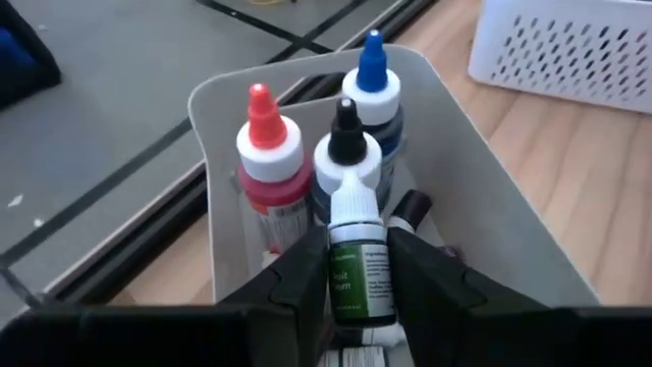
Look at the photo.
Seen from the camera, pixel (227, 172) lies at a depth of 198 mm.
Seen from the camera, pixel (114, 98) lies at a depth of 1394 mm.
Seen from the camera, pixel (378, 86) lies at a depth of 146 mm.
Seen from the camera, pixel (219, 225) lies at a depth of 173 mm.
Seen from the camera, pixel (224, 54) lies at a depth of 1531 mm.
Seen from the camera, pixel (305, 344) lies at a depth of 71 mm.
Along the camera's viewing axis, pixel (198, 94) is 181 mm out.
